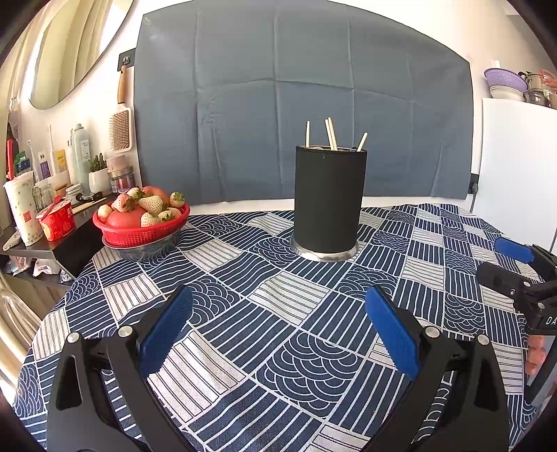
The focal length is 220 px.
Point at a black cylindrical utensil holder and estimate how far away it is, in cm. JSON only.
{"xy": [329, 178], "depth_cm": 26.9}
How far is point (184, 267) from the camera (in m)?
0.293
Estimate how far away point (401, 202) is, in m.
0.567
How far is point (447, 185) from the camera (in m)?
0.604
